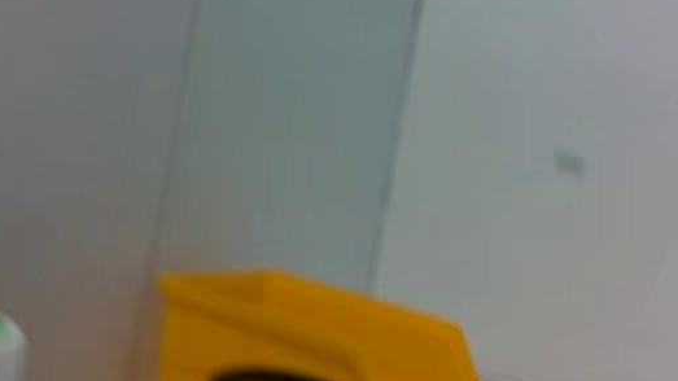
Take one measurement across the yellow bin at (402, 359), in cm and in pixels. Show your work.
True span: about 22.8 cm
Opposite edges: (161, 358), (471, 358)
Span in pixels = 471 - 161 = 310 px
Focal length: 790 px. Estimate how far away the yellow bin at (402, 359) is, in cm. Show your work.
Depth = focal length * true span / span in pixels = 790 * 22.8 / 310 = 58.1 cm
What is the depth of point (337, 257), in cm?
87.6
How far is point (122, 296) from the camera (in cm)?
60.4
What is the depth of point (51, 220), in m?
0.538
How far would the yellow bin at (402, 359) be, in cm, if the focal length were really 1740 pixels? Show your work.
Depth = focal length * true span / span in pixels = 1740 * 22.8 / 310 = 128.0 cm
